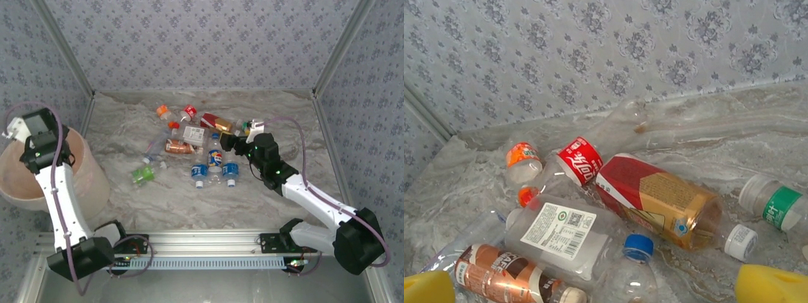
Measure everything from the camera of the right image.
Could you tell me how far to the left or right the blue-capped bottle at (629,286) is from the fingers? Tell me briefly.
My estimate is 4.1 cm to the right.
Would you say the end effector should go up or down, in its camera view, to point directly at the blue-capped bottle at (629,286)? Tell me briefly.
In the picture, down.
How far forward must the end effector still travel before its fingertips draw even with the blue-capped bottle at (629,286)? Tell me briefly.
It's 16.0 cm.
